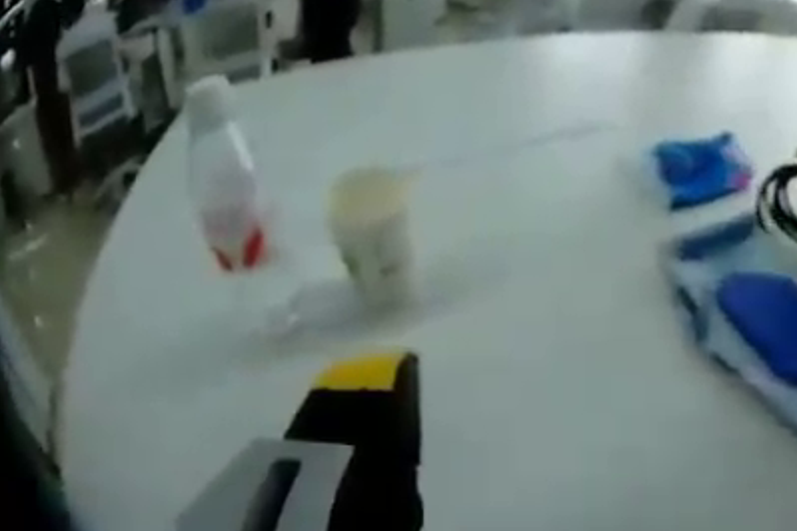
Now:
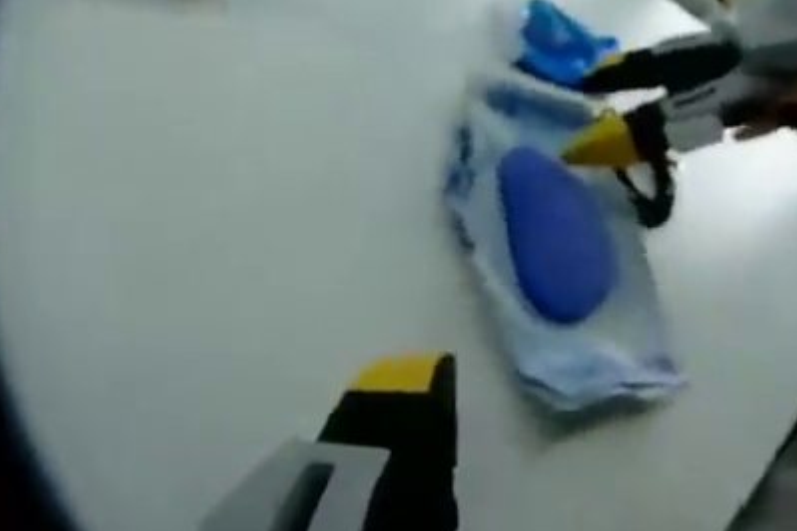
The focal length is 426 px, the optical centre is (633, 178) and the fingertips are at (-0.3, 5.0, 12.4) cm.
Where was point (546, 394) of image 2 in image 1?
out of view
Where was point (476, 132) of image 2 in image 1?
[690, 286]
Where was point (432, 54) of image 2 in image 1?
[609, 241]
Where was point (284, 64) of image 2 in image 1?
[522, 323]
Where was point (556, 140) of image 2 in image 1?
[742, 254]
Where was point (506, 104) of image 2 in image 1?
[692, 252]
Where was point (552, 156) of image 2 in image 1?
[746, 268]
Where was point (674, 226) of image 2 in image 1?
out of view
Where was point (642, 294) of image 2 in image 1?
out of view
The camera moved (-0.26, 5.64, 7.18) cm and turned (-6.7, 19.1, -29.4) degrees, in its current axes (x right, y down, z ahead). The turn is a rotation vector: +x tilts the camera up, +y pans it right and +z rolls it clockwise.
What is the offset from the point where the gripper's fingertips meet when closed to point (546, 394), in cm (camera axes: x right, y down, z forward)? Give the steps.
Same point in image 1: out of view, so can't triangulate
Depth by eye ≈ 15.3 cm
Right of the camera ≈ -3.5 cm
Down from the camera ≈ 8.7 cm
From the fingertips = (right, down, depth) − fingertips = (-3.5, 8.7, 15.3) − (-0.3, 5.0, 12.4) = (-3.2, 3.7, 2.9) cm
Between the fingers? no
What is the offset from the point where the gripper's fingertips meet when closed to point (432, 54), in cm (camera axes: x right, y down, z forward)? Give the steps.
Same point in image 1: (609, 241)
Lens distortion: too large to triangulate
Depth by eye ≈ 26.5 cm
Right of the camera ≈ -14.0 cm
Down from the camera ≈ -8.7 cm
From the fingertips = (right, down, depth) − fingertips = (-14.0, -8.7, 26.5) − (-0.3, 5.0, 12.4) = (-13.7, -13.7, 14.1) cm
Between the fingers? no
